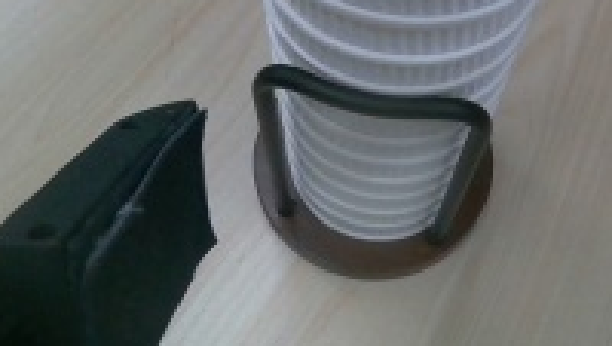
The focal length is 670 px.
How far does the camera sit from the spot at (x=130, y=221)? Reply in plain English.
The camera depth at the spot at (x=130, y=221) is 8.2 centimeters.
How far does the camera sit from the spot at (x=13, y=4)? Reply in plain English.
The camera depth at the spot at (x=13, y=4) is 35.0 centimeters.
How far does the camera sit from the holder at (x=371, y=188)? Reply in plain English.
The camera depth at the holder at (x=371, y=188) is 23.3 centimeters.
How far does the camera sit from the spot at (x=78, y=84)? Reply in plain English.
The camera depth at the spot at (x=78, y=84) is 32.9 centimeters.
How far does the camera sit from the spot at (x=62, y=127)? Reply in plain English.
The camera depth at the spot at (x=62, y=127) is 32.0 centimeters.
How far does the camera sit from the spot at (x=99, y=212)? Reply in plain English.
The camera depth at the spot at (x=99, y=212) is 7.9 centimeters.
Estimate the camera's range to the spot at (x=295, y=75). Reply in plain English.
The spot at (x=295, y=75) sits 17.9 centimeters from the camera.
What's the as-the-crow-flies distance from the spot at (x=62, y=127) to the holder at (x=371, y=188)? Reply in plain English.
The vector from the spot at (x=62, y=127) to the holder at (x=371, y=188) has a length of 16.2 centimeters.
